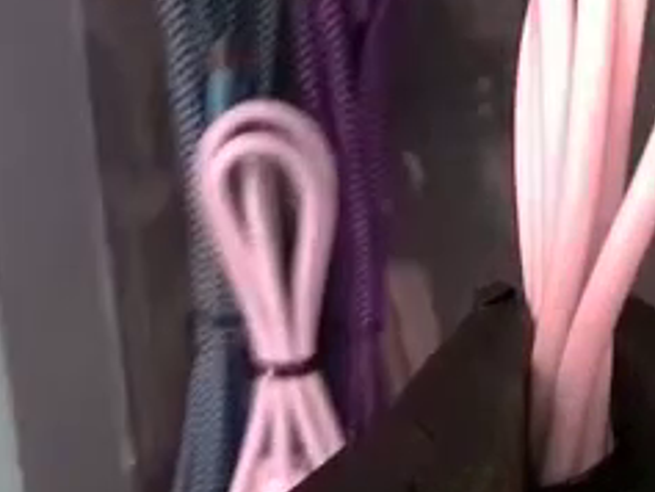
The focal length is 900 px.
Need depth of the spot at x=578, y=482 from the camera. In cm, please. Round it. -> 9
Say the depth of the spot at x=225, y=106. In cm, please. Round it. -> 19
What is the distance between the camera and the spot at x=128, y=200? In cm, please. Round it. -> 22
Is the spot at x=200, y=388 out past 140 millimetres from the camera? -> Yes
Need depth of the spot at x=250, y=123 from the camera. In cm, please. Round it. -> 19
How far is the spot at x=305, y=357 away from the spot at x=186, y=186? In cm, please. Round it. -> 5
